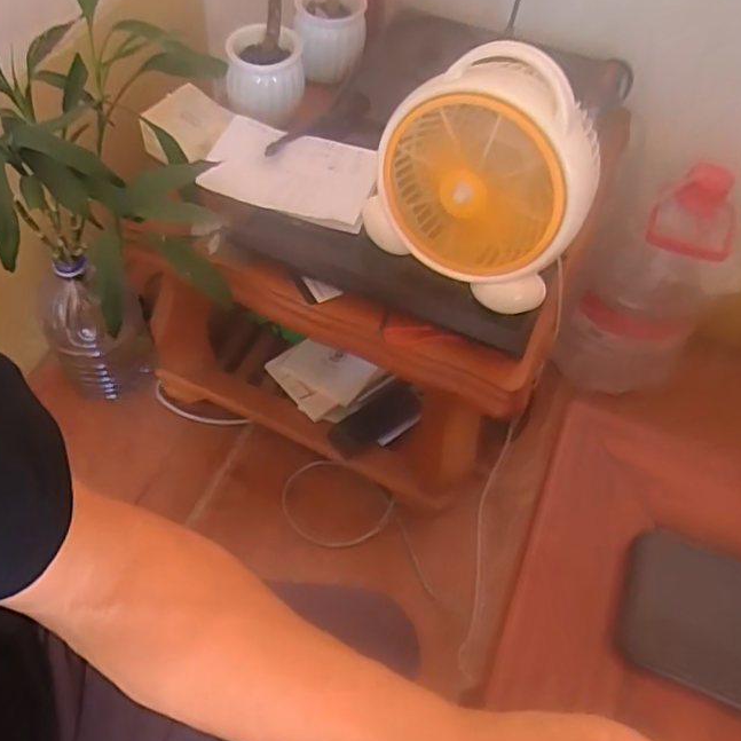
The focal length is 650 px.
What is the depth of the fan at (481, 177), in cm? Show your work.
Opposite edges: (546, 53), (432, 270)
True span ≈ 25.2 cm
Span in pixels = sqrt((546 - 432)^2 + (270 - 53)^2) = 245 px
Distance from the camera = focal length * true span / span in pixels = 650 * 25.2 / 245 = 66.9 cm
